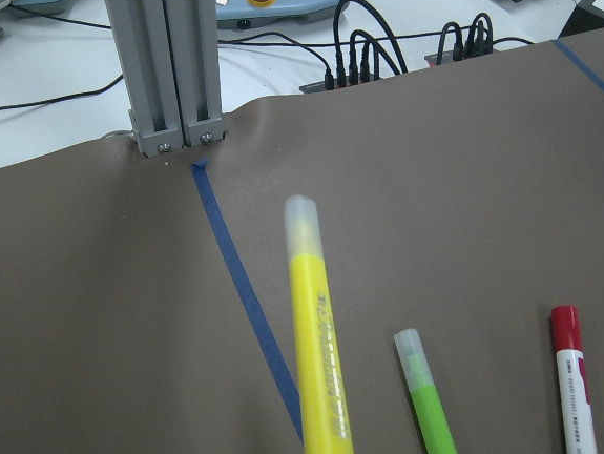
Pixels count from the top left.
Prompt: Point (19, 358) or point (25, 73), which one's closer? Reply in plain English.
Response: The nearer one is point (19, 358).

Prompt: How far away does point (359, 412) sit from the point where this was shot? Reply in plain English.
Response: It's about 282 millimetres away.

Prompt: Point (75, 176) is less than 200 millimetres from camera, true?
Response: No.

